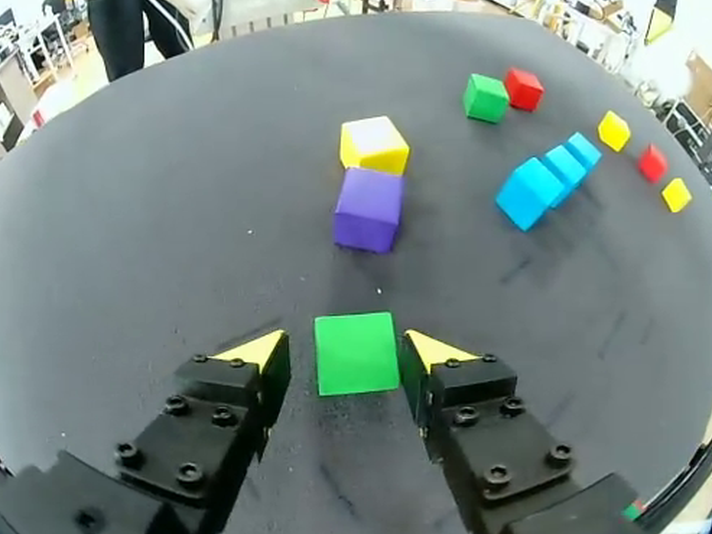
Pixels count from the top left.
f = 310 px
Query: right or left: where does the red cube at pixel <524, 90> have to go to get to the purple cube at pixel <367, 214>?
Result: Left
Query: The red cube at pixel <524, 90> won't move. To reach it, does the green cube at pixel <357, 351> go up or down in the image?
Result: Up
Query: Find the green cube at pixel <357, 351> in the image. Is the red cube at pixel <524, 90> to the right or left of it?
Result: Right
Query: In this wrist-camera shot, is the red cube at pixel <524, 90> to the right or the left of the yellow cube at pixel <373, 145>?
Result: Right
